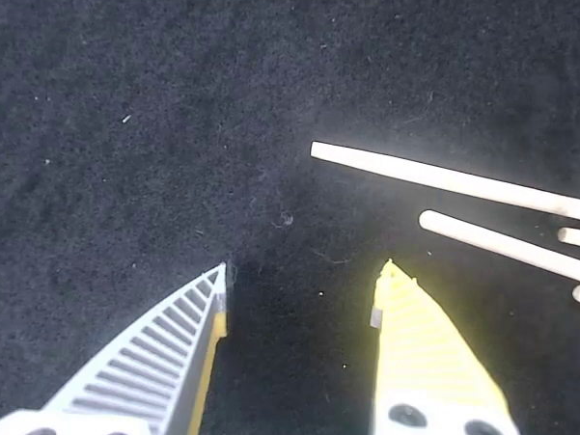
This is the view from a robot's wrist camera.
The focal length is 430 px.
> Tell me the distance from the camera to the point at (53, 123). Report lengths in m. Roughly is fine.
0.11 m
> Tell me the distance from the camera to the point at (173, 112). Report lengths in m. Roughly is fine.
0.11 m
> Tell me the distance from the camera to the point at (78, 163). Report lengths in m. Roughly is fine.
0.11 m
